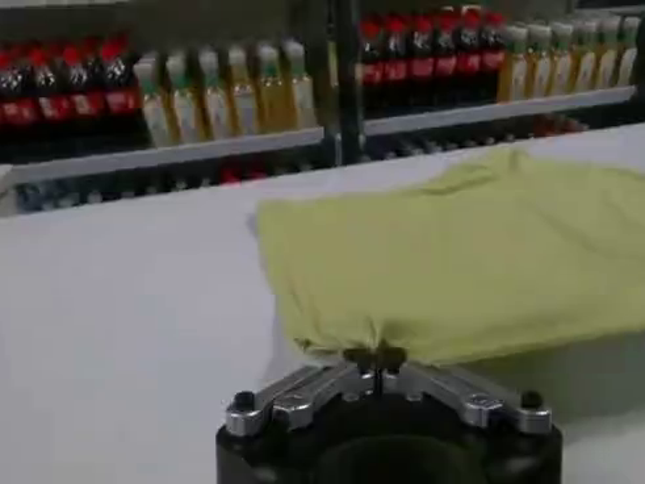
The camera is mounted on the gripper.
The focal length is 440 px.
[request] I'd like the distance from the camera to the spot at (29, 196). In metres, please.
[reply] Somewhere near 1.252 m.
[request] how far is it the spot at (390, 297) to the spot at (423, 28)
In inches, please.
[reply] approx 38.5 in
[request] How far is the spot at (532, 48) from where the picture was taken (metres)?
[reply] 1.182 m, roughly.
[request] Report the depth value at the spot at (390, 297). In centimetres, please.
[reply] Its depth is about 36.9 cm.
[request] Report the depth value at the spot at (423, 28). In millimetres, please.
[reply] Estimated at 1113 mm.
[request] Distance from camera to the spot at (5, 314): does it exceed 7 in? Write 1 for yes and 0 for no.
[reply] 1
